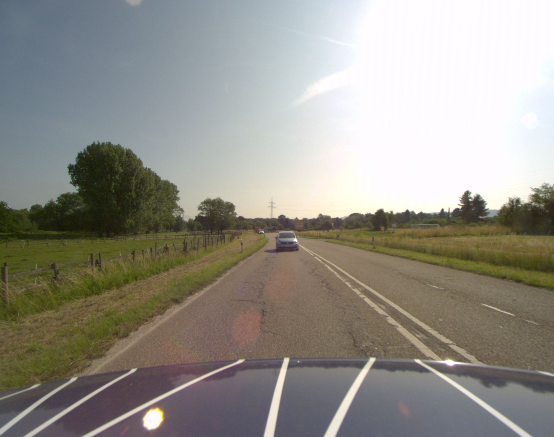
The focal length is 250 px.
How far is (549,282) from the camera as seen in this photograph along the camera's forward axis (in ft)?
22.0

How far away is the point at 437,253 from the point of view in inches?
517

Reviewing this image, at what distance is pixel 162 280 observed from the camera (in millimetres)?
10543

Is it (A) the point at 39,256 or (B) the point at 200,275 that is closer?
(B) the point at 200,275

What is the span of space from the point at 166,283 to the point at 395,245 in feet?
51.5

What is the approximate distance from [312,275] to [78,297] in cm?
762

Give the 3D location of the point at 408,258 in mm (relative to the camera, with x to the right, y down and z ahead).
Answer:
(6677, 2027, 12536)

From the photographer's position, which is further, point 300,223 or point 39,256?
point 300,223

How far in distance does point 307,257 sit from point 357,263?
371 cm

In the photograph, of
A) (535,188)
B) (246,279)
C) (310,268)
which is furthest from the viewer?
(535,188)

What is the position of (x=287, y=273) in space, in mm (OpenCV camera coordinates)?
(426, 2156, 9889)

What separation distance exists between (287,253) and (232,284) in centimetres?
1037

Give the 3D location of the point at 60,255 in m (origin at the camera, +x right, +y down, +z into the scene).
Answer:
(-28.21, 4.82, 34.13)

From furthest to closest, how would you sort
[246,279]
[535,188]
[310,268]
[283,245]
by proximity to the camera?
1. [535,188]
2. [283,245]
3. [310,268]
4. [246,279]

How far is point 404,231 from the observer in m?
32.4

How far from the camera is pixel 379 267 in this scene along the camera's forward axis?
10.5m

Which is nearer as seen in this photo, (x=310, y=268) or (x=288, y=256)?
(x=310, y=268)

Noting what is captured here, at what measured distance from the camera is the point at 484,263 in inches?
398

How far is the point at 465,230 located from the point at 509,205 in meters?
9.63

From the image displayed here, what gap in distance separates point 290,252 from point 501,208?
1340 inches

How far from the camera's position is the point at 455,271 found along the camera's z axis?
29.3 feet

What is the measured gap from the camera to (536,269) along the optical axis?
7.98m

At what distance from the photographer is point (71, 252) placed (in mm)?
38441
